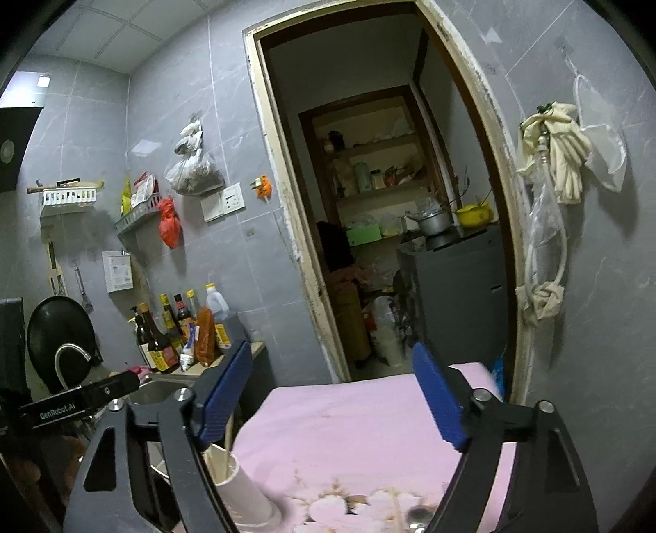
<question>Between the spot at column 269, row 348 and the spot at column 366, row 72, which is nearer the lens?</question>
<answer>The spot at column 269, row 348 is in front.</answer>
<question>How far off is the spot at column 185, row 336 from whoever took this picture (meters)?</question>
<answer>Around 0.848 meters.</answer>
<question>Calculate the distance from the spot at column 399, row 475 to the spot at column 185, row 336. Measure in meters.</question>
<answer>roughly 0.885 meters</answer>
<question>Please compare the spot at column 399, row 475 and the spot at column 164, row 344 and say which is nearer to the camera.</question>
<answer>The spot at column 399, row 475 sits closer.</answer>
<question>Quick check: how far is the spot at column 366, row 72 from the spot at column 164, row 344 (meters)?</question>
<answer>I'd say 2.258 meters.</answer>
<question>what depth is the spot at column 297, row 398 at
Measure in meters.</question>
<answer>Its depth is about 0.486 meters.</answer>
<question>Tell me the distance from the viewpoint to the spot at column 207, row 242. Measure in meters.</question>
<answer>0.817 meters, roughly.</answer>
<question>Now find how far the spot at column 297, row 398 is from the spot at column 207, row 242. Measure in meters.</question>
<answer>Somewhere around 0.622 meters.</answer>
